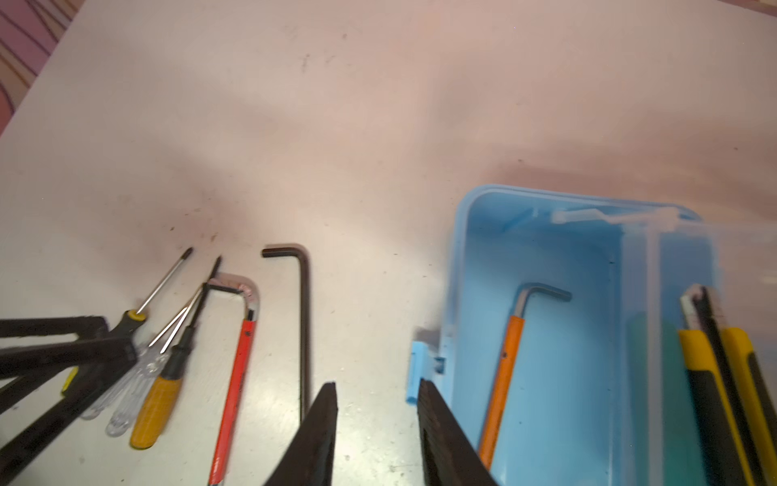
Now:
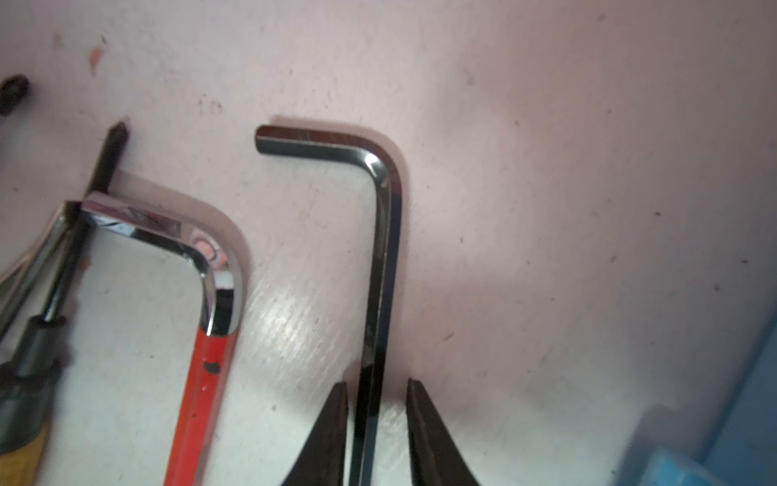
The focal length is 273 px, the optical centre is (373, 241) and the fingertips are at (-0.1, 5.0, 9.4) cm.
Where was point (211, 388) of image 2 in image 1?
[247, 342]
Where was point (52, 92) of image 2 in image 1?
[199, 250]
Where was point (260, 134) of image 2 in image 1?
[263, 251]
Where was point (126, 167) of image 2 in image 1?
[220, 270]
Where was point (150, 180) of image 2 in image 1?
[228, 273]
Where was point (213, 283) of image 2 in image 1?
[247, 306]
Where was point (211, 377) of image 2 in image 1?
[247, 338]
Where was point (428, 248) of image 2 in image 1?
[321, 280]
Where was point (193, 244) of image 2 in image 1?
[242, 289]
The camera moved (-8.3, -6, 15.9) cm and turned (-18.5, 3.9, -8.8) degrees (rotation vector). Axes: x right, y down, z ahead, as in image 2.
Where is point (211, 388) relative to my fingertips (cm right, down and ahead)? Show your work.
In image 1: (247, 342)
Lens distortion: small
With the camera's turn undone = (247, 342) rotated by (18.5, -3.9, 8.8) degrees = (224, 231)
Shift in y = 231 − 388 = -157 px
Pixels from centre = 231 − 241 = -10 px
Depth = (focal length × move down − pixels from centre × move ahead) / shift = (273 × (-6) − (-10) × 15.9) / (-157) = (-1638 − (-159)) / (-157) = -1479 / (-157) = 9.4 cm
Right of the camera ≈ -5.6 cm
Down from the camera ≈ 4.8 cm
From the fingertips = (right, down, depth) − fingertips = (-5.6, 4.8, 9.4) − (-0.1, 5.0, 9.4) = (-5.5, -0.2, 0.0) cm
Between the fingers? no
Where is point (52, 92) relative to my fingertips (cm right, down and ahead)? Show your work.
In image 1: (199, 250)
Lens distortion: small
With the camera's turn undone = (199, 250) rotated by (18.5, -3.9, 8.8) degrees = (168, 126)
Shift in x = 168 − 52 = 116 px
Pixels from centre = 168 − 373 = -205 px
Depth = (focal length × move right − pixels from centre × move ahead) / shift = (273 × (-8.3) − (-205) × 15.9) / 116 = (-2265.9 − (-3259.5)) / 116 = 993.6 / 116 = 8.6 cm
Right of the camera ≈ -10.2 cm
Down from the camera ≈ -4.4 cm
From the fingertips = (right, down, depth) − fingertips = (-10.2, -4.4, 8.6) − (-0.1, 5.0, 9.4) = (-10.1, -9.4, -0.8) cm
Between the fingers? no
